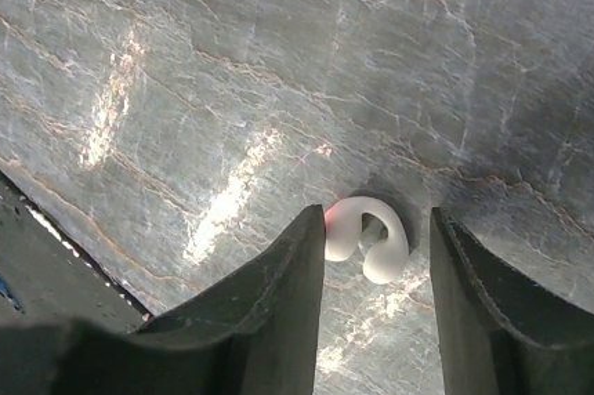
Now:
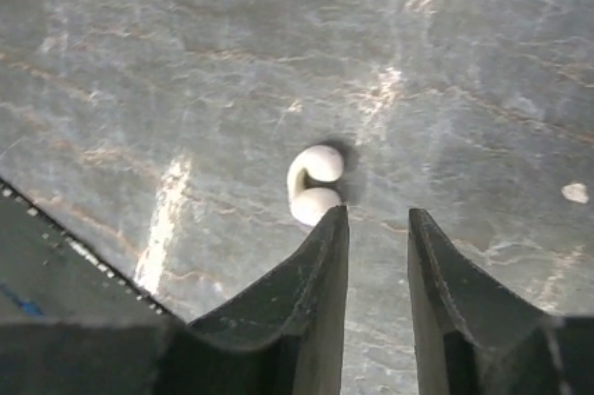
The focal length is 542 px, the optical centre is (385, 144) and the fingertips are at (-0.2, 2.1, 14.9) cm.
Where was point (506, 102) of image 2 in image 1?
[584, 217]
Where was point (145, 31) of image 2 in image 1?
[143, 10]
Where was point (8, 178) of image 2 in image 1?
out of view
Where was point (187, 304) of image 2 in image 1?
[161, 303]
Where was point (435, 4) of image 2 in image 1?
[527, 88]
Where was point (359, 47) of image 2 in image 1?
[419, 109]
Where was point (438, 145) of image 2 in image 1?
[489, 237]
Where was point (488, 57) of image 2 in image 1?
[578, 165]
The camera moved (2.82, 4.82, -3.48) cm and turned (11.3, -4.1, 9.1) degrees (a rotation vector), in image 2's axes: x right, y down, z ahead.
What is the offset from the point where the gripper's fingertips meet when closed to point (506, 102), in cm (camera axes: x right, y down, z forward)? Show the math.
In image 1: (584, 217)
Lens distortion: small
Without the rotation = (584, 217) rotated by (-11.3, 4.1, -9.1) degrees = (658, 295)
Shift in y = 295 - 102 = 193 px
Pixels from centre = 295 - 144 = 151 px
Depth = (focal length * move down - pixels from centre * move ahead) / shift = (542 * 4.82 - 151 * (-3.48)) / 193 = (2612.44 - (-525.48)) / 193 = 3137.92 / 193 = 16.3 cm
Right of the camera = (x - centre x) * depth / focal length = (506 - 385) * 16.3 / 542 = 3.6 cm
Down from the camera = (y - centre y) * depth / focal length = (102 - 144) * 16.3 / 542 = -1.3 cm
From the fingertips = (right, down, depth) - fingertips = (3.6, -1.3, 16.3) - (-0.2, 2.1, 14.9) = (3.8, -3.4, 1.4) cm
Between the fingers? no
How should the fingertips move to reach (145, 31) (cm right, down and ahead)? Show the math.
In image 1: (143, 10)
Lens distortion: small
Without the rotation = (143, 10) rotated by (-11.3, 4.1, -9.1) degrees = (184, 156)
Shift in y = 156 - 31 = 125 px
Pixels from centre = 156 - 144 = 12 px
Depth = (focal length * move down - pixels from centre * move ahead) / shift = (542 * 4.82 - 12 * (-3.48)) / 125 = (2612.44 - (-41.76)) / 125 = 2654.2 / 125 = 21.2 cm
Right of the camera = (x - centre x) * depth / focal length = (145 - 385) * 21.2 / 542 = -9.4 cm
Down from the camera = (y - centre y) * depth / focal length = (31 - 144) * 21.2 / 542 = -4.4 cm
From the fingertips = (right, down, depth) - fingertips = (-9.4, -4.4, 21.2) - (-0.2, 2.1, 14.9) = (-9.2, -6.5, 6.3) cm
Between the fingers? no
